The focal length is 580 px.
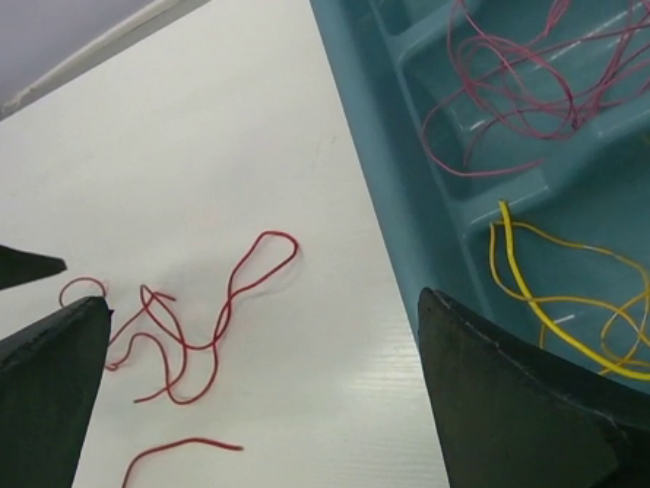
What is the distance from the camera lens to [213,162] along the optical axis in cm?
52.0

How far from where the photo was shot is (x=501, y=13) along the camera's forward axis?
332 mm

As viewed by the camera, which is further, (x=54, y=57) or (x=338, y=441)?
(x=54, y=57)

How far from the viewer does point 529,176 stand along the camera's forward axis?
293 mm

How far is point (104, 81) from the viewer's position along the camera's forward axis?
2.186 ft

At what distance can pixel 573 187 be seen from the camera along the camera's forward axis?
11.14 inches

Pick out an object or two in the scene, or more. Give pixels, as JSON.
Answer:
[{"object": "yellow strand", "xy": [509, 290]}]

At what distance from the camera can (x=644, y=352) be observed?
278 millimetres

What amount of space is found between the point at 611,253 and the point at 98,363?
10.19 inches

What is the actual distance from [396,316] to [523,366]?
29.1cm

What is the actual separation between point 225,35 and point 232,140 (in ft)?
0.380

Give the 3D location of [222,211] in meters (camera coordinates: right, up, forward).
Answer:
(-0.090, 0.029, 0.501)

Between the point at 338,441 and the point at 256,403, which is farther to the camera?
the point at 256,403

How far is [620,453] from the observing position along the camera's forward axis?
0.207 ft

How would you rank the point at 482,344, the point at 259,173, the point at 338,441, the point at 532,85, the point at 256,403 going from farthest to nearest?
the point at 259,173
the point at 256,403
the point at 338,441
the point at 532,85
the point at 482,344

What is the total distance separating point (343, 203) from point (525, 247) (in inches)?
6.06

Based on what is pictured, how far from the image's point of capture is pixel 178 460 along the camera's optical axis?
1.557ft

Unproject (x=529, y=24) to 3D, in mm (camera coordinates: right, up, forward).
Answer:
(116, 126, 335)
